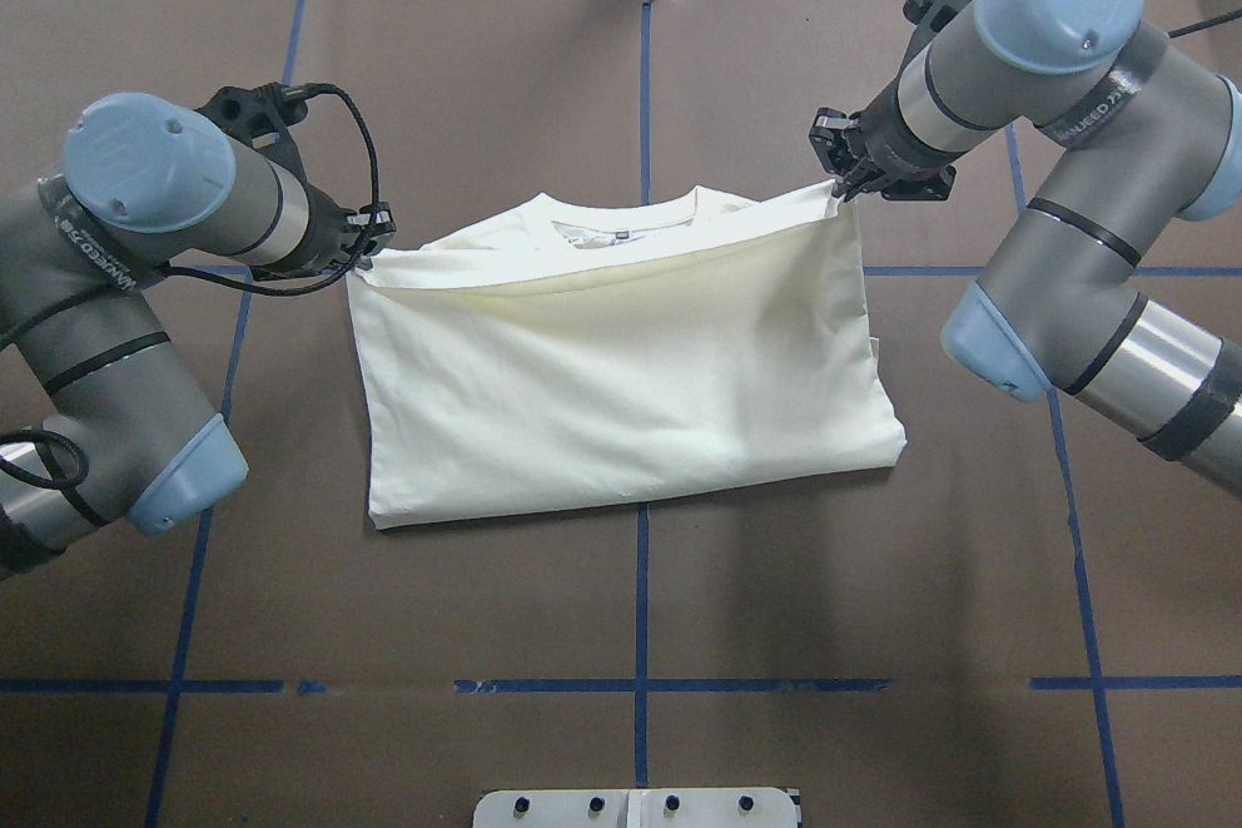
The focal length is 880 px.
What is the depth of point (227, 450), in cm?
55.9
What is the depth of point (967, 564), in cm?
79.7
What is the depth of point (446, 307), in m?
0.830
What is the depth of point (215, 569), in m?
0.789
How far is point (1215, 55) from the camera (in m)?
1.003
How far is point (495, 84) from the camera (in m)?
0.980
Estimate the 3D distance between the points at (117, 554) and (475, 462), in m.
0.333
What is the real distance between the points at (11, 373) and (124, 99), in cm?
52.7
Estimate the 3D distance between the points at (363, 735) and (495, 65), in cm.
70.1
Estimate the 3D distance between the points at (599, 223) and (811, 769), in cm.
55.4
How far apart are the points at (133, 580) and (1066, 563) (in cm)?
84.2
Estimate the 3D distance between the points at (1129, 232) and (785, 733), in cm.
48.3
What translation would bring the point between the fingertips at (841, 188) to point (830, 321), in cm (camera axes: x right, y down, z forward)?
0.1, 11.7, 5.7
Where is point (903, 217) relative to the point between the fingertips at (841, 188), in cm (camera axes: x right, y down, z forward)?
9.2, 0.2, 13.4
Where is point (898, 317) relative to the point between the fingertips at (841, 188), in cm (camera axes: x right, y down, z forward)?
7.6, 11.1, 9.3
